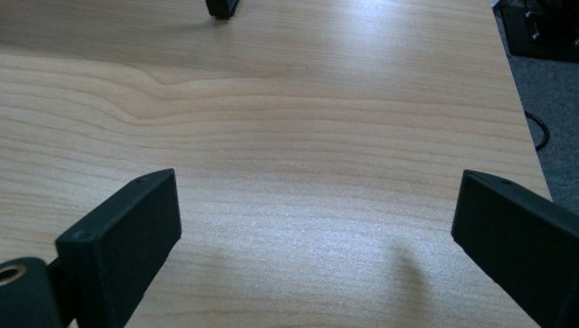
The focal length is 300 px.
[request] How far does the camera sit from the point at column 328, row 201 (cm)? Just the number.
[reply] 12.6
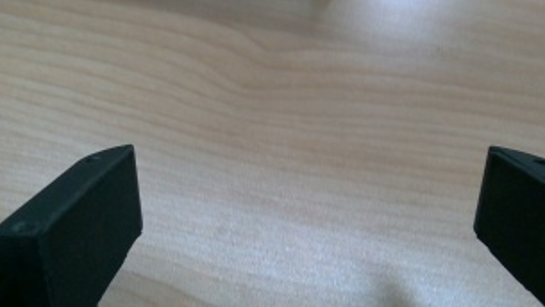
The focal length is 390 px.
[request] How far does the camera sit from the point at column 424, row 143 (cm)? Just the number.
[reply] 15.2
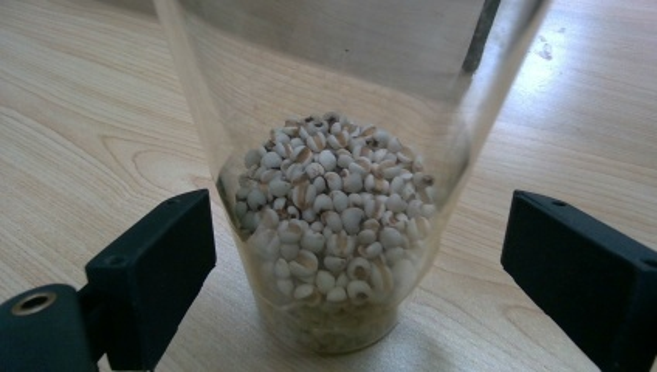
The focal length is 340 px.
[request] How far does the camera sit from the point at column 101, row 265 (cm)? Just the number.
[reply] 6.1
